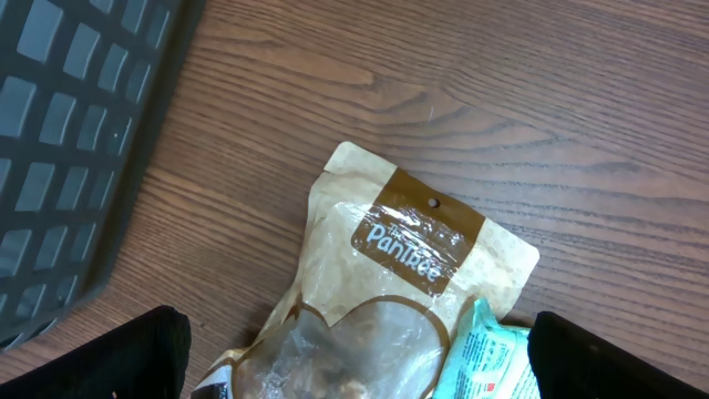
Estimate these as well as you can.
Q: Where is the teal packet @ 485,372 vertically in the frame compared to the brown Panitee snack pouch @ 407,255, up or down?
A: Down
Q: gripper close to the teal packet @ 485,372: should it move right or left to back off?
A: Left
Q: To line up with the brown Panitee snack pouch @ 407,255, should the gripper sidestep left or right?
A: Right
